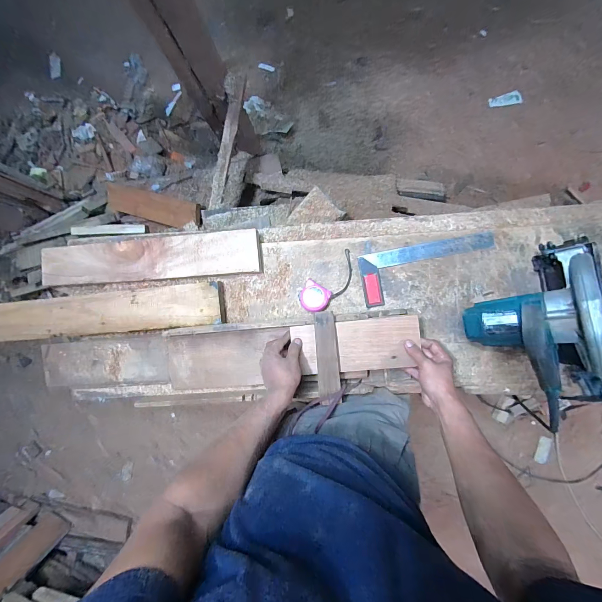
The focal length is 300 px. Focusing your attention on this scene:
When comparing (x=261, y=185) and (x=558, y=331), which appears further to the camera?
(x=261, y=185)

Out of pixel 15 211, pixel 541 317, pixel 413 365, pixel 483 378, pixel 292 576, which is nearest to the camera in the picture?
pixel 292 576

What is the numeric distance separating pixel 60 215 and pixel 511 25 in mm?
2244

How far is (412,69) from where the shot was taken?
150.8cm

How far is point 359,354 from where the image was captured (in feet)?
2.099

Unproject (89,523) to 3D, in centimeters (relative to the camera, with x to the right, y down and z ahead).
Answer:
(-101.7, 106.7, 145.7)

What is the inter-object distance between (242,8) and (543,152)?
65.45 inches

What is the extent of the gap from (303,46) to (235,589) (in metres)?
2.027

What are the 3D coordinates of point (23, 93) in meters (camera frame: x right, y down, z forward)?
(-1.565, -1.167, 1.710)

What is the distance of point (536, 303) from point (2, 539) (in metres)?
2.186

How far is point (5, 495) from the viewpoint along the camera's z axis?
1.460 meters

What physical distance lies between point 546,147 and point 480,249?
131.6 cm

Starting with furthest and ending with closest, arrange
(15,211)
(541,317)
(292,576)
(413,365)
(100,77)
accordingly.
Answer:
(100,77), (15,211), (413,365), (541,317), (292,576)

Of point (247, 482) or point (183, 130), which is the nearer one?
point (247, 482)

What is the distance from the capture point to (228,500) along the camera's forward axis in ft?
1.258

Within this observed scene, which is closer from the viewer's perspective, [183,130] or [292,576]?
[292,576]

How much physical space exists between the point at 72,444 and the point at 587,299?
2.025 metres

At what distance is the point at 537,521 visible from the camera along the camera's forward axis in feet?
1.257

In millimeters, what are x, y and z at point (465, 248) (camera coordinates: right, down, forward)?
(374, -121, 691)

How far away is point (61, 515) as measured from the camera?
4.745 feet

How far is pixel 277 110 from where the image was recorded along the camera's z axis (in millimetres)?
1633

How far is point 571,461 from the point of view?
4.109ft

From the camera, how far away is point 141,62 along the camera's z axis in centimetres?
162.6
